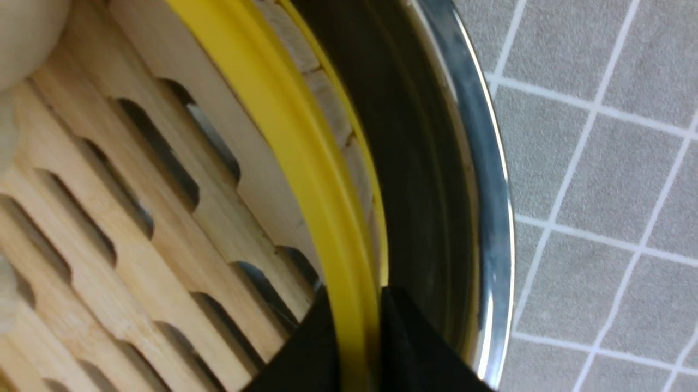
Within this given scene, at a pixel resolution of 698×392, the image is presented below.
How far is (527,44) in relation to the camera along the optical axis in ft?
0.590

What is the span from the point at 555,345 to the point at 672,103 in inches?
4.31

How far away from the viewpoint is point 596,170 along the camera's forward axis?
0.194m

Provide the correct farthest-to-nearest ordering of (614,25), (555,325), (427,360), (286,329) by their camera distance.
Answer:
1. (555,325)
2. (614,25)
3. (286,329)
4. (427,360)

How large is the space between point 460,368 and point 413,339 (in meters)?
0.011

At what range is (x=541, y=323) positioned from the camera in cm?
21.3

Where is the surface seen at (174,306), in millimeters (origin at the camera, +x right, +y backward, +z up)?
(-56, -156, -33)

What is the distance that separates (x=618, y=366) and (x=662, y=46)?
0.450 feet

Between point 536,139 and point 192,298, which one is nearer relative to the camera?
point 192,298

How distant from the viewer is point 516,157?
0.627 feet

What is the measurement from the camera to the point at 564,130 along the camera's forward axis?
0.621ft

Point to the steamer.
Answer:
(306, 163)

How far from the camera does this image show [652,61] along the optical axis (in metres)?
0.184

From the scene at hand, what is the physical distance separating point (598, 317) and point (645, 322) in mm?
22

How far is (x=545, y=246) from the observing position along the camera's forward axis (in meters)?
0.203

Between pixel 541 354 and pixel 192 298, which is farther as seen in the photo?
pixel 541 354

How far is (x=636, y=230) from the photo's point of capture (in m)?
0.203

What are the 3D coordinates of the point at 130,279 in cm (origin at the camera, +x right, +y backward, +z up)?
(-6.9, -15.5, -2.4)
